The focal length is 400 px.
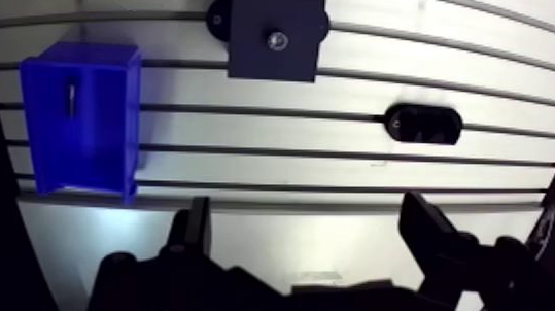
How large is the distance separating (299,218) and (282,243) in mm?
47

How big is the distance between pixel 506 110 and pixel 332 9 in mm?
274

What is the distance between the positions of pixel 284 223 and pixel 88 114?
27.2 cm

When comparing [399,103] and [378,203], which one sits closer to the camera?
[399,103]

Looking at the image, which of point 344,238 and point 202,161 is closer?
point 202,161

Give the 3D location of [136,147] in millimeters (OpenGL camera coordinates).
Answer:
(-149, 8, -402)

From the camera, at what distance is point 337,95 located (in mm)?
420

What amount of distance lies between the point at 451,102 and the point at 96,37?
0.402 m

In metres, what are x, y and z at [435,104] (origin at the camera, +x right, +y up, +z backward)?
(0.187, 0.060, -0.438)

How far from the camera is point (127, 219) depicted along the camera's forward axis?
46.4 centimetres

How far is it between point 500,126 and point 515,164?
0.262 ft

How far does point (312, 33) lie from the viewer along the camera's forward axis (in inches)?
12.20

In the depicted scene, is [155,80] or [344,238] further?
[344,238]

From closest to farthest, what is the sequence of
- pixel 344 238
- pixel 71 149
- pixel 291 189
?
pixel 71 149
pixel 291 189
pixel 344 238

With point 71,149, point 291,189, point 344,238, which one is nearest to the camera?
point 71,149

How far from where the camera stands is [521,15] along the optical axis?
393 millimetres

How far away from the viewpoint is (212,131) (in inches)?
16.78

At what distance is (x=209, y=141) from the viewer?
1.417 feet

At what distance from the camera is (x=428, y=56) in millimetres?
404

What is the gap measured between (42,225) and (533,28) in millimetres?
681

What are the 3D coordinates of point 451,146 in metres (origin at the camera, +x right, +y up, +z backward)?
(0.225, 0.011, -0.474)

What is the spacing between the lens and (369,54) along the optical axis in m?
0.397

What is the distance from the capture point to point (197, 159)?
44.4cm
